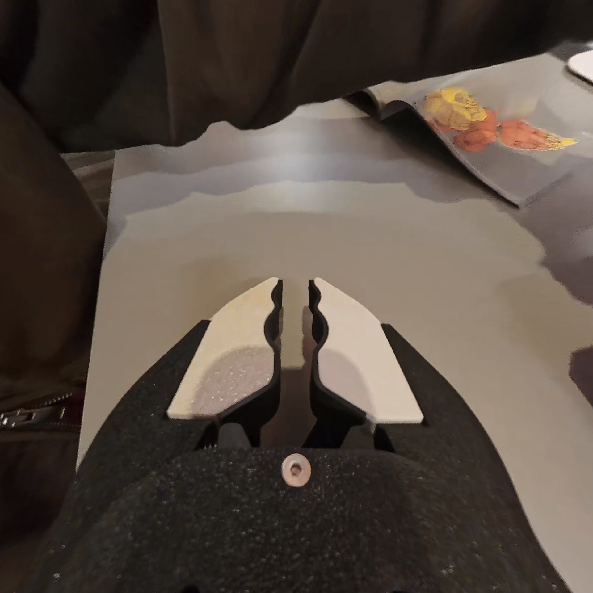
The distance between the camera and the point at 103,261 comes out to 23.9 cm.
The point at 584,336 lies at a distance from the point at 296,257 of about 20.6 cm.
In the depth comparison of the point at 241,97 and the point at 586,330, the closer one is the point at 241,97.
